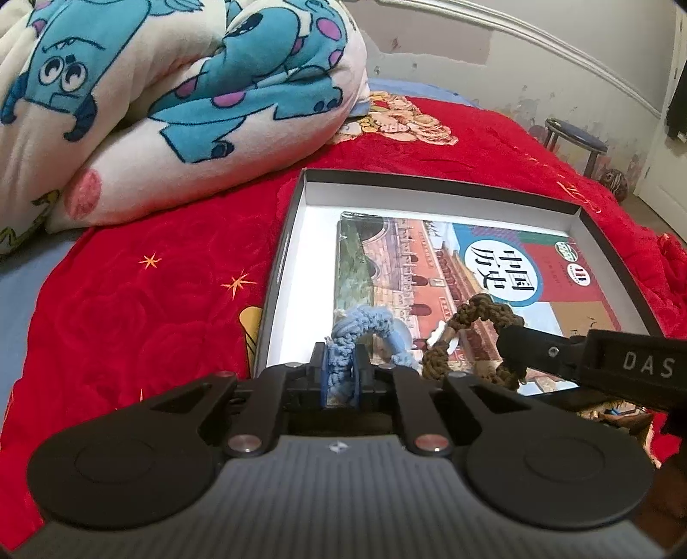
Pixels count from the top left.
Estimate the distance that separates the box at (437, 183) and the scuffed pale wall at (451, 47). Roughly 1.098 metres in a straight line.
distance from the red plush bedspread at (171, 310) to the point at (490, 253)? Just about 0.271 metres.
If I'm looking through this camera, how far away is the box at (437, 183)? It's 0.294 metres away.
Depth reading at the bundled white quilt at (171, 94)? That's 0.277 metres.
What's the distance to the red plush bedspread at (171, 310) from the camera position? 0.207 metres.
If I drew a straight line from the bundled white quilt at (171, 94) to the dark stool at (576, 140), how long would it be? ~1.320 metres
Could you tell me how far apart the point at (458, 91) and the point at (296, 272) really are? Somewhere around 1.262 metres.
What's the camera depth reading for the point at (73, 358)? 0.147 metres, roughly.
